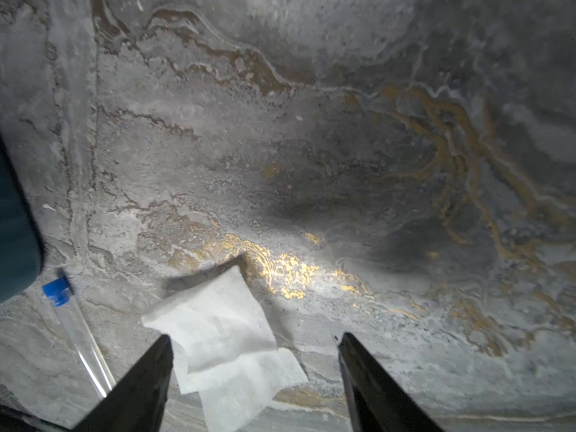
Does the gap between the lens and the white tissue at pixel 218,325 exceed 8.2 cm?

Yep

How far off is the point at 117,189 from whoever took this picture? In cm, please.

Roughly 15.0 cm

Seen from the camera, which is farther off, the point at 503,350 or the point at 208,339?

The point at 208,339

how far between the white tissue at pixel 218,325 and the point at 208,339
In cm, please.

Roughly 1.4 cm

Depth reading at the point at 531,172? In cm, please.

Roughly 10.4 cm

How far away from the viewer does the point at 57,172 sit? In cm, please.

Roughly 15.9 cm

